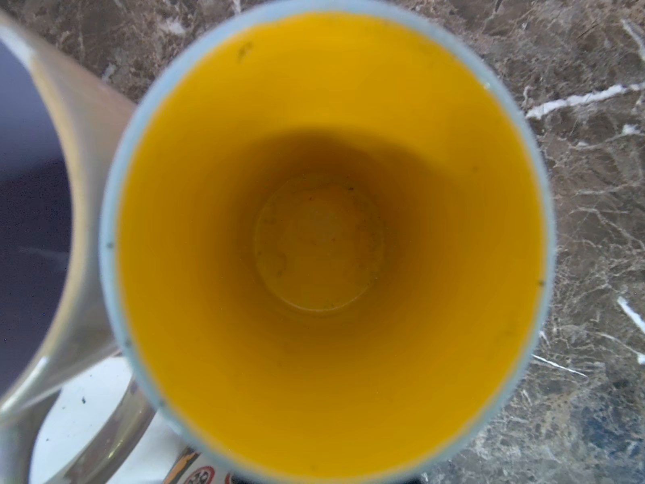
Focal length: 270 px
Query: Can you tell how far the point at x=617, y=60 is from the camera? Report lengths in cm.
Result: 17 centimetres
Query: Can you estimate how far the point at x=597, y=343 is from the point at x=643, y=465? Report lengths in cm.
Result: 8 centimetres
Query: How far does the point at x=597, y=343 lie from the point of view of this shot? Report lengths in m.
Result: 0.17 metres
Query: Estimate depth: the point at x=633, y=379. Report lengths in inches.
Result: 7 inches
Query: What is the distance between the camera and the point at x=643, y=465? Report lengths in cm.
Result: 17 centimetres
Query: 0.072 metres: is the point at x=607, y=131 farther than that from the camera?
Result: yes
